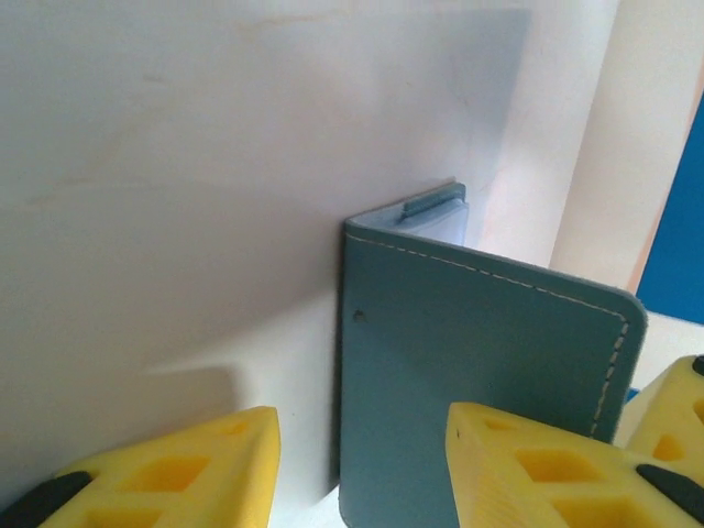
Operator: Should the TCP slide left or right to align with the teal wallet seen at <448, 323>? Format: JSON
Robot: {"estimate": "right"}
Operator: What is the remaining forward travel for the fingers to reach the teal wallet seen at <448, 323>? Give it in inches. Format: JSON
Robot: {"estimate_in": 0.6}
